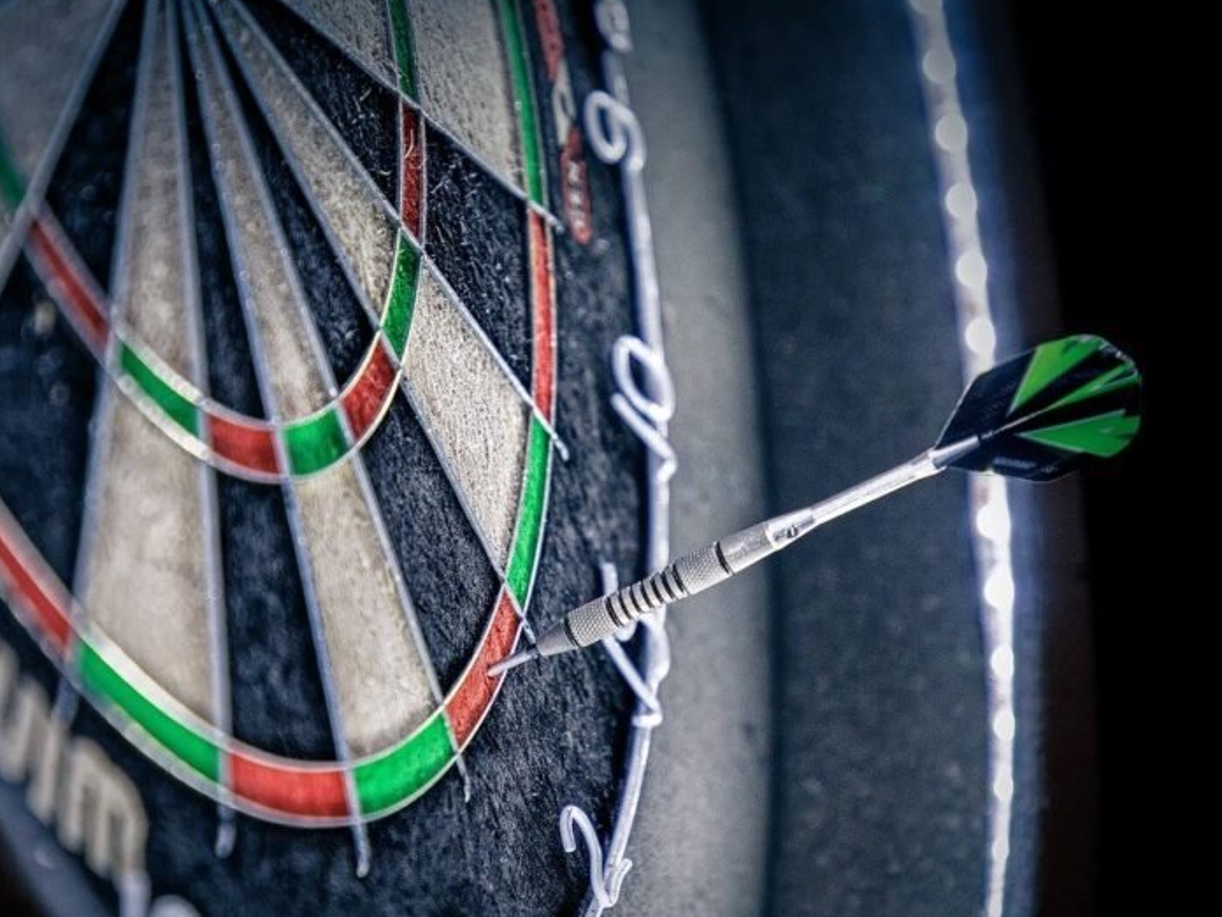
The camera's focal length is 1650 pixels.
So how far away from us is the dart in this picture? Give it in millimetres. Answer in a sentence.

The photo places the dart at a depth of 306 millimetres.

